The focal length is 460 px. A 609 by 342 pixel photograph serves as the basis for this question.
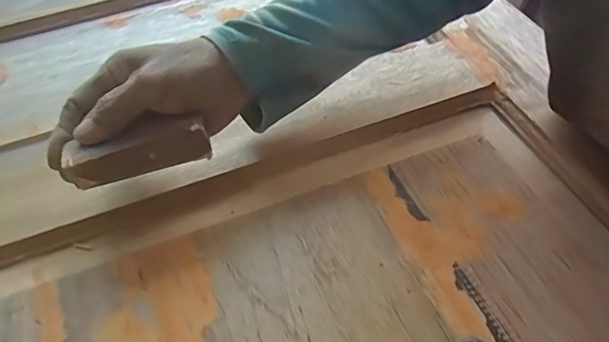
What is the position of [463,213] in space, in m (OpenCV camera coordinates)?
(0.123, 0.033, 0.356)

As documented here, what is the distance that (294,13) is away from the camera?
34.3cm

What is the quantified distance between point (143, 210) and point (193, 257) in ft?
0.209

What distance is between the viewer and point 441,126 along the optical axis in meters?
0.423

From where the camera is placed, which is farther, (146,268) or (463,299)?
(146,268)

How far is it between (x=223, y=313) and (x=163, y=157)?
0.386 feet

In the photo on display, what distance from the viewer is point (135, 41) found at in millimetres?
521

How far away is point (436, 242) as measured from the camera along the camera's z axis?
1.127 ft

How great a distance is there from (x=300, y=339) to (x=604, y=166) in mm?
267

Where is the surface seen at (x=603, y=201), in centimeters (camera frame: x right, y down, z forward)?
(23.0, 2.4, 35.3)

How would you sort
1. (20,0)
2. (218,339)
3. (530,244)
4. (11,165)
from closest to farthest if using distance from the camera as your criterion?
1. (218,339)
2. (530,244)
3. (11,165)
4. (20,0)

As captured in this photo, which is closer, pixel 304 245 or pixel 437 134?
pixel 304 245

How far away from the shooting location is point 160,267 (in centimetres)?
34.5

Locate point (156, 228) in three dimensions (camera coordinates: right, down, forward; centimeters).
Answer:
(-11.8, 4.5, 36.5)

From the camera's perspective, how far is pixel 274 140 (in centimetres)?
40.8

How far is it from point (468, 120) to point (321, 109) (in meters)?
0.136

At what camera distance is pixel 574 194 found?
0.368 meters

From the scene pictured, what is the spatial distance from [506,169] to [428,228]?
9.0cm

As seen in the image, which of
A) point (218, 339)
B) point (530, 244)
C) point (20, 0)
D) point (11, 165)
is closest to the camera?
point (218, 339)

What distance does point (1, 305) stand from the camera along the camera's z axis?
0.331 meters

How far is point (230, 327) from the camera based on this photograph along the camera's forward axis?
1.021ft

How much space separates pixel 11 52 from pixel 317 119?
37.1cm

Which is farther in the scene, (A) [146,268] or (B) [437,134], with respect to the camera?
(B) [437,134]
